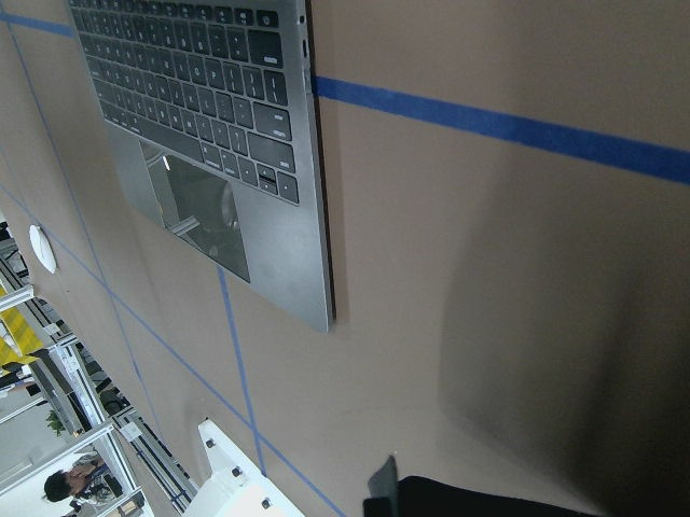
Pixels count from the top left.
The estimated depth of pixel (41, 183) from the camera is 0.793 m.
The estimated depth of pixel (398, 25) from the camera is 0.198 m.
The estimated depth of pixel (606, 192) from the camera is 0.167 m.
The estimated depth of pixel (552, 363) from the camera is 0.214 m.
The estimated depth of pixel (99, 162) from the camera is 0.541 m.
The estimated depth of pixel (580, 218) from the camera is 0.177 m.
